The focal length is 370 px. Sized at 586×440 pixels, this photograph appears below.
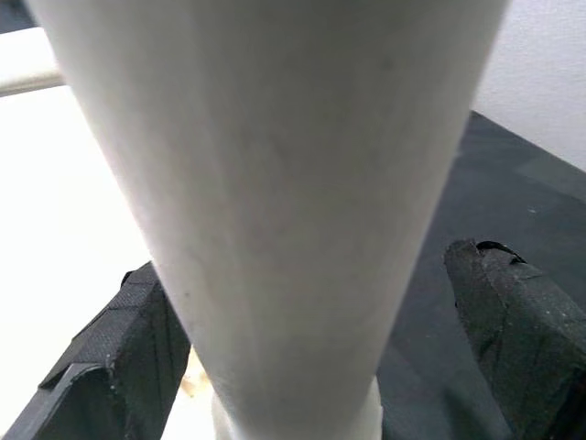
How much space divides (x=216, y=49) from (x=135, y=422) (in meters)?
0.063

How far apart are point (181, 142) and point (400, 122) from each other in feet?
0.088

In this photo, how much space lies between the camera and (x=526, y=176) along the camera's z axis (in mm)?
244

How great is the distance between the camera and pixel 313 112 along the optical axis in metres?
0.042

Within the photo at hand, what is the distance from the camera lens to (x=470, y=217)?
0.217 metres

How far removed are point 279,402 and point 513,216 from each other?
0.202 metres

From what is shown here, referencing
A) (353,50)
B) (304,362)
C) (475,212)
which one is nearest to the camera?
(353,50)

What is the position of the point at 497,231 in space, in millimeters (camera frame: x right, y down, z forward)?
(115, 7, 209)

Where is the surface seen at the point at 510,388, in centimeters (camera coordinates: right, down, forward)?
(4.2, 3.2, 7.1)

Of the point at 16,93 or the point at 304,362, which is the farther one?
the point at 16,93

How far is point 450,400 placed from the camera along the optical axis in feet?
0.479

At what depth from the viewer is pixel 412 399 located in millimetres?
147

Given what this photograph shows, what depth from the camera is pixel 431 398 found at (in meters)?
0.146

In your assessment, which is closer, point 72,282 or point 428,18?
point 428,18

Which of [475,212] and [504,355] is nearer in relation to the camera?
[504,355]

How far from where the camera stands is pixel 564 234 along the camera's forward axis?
208 millimetres

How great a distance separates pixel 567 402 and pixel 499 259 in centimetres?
2.9

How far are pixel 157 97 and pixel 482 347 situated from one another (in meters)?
0.078

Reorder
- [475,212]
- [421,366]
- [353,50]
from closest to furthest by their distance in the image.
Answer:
[353,50], [421,366], [475,212]

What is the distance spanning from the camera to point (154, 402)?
0.071m

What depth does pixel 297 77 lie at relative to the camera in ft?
0.130

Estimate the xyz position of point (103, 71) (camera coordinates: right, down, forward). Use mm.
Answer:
(-22, -17, 43)

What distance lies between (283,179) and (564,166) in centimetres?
27.7
